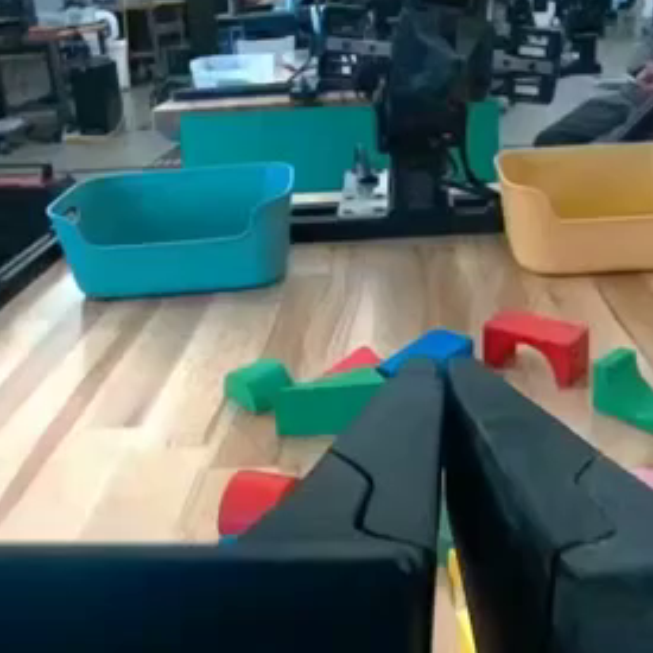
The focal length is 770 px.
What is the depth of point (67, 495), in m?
0.404
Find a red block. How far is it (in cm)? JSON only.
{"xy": [257, 490], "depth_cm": 36.8}
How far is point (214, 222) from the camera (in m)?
0.756
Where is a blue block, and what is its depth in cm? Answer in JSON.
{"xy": [442, 338], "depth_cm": 48.4}
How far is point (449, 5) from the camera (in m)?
0.588
